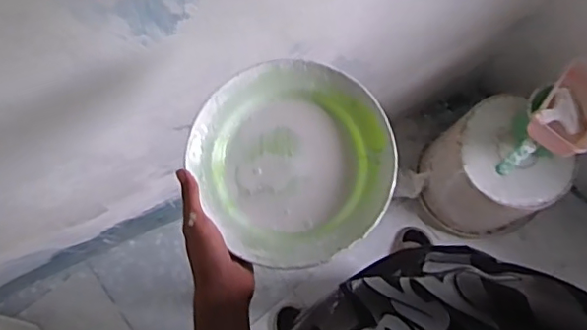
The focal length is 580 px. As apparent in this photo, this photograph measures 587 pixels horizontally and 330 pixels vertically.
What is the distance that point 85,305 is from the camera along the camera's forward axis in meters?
1.59

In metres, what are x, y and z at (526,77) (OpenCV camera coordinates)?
(0.574, -0.217, 1.434)

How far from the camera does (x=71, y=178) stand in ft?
3.20

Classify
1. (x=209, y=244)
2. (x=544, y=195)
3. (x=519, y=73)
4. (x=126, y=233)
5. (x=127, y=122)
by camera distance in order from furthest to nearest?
(x=126, y=233), (x=519, y=73), (x=544, y=195), (x=127, y=122), (x=209, y=244)

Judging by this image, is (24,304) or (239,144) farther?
(24,304)

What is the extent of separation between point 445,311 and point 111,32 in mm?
430

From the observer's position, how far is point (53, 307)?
1.58 meters

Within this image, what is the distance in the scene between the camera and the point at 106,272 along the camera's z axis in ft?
5.21

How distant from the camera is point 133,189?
1.21 meters

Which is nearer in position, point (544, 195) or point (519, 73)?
point (544, 195)

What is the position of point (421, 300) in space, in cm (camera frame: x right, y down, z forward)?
(9.2, 9.7, 43.1)

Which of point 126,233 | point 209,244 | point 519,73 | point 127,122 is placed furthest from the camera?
point 126,233

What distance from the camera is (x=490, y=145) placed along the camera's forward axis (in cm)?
133.4

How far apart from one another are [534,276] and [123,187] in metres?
0.87

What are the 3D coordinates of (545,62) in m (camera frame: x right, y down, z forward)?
(0.579, -0.237, 1.337)

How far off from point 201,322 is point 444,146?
40.55 inches

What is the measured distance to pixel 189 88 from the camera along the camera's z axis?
2.760 ft

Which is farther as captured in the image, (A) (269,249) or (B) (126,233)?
(B) (126,233)

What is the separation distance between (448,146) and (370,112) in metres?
0.85

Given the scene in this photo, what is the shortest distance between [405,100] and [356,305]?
94.8 cm

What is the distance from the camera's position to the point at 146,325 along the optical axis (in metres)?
1.63

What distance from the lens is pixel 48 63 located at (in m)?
0.63

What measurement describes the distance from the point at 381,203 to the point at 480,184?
782mm
